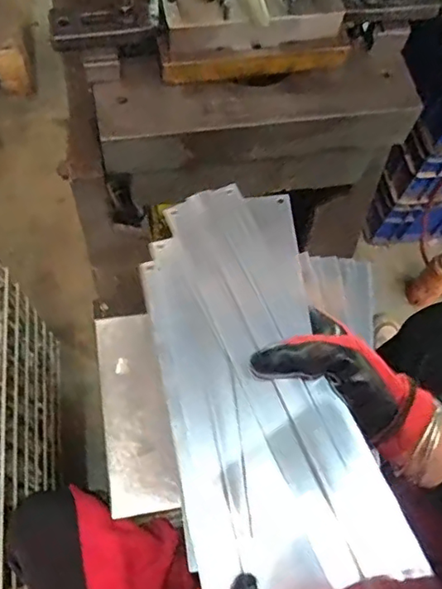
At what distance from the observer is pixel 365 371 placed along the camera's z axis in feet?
1.257

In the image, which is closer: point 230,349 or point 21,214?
point 230,349

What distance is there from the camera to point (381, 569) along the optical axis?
35.8cm

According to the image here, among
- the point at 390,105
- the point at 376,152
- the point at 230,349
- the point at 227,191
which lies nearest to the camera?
the point at 230,349

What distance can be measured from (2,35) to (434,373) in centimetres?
128.4

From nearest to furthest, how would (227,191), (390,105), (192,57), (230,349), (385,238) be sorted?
(230,349) → (227,191) → (192,57) → (390,105) → (385,238)

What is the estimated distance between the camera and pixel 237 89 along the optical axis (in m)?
0.634

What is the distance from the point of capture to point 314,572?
1.187 ft

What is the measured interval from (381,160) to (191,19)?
0.344m

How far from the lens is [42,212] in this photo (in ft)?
4.524

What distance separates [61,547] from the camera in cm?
66.6

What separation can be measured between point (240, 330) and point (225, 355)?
21 mm

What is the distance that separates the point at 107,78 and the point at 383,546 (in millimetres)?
526

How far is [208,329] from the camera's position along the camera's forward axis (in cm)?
41.8

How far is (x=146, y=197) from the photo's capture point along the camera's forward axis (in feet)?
2.316

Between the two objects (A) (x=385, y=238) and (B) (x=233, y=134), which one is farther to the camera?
(A) (x=385, y=238)

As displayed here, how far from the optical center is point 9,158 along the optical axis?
4.603 ft

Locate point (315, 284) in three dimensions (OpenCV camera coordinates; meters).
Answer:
(0.116, -0.011, 0.700)

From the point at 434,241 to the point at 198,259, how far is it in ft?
3.656

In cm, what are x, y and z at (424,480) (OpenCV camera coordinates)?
(14.6, 13.4, 40.6)

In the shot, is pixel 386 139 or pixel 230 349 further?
pixel 386 139

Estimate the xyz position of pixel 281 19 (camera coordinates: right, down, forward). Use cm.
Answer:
(6.3, -28.8, 60.3)

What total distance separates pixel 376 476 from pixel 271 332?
12.1 cm
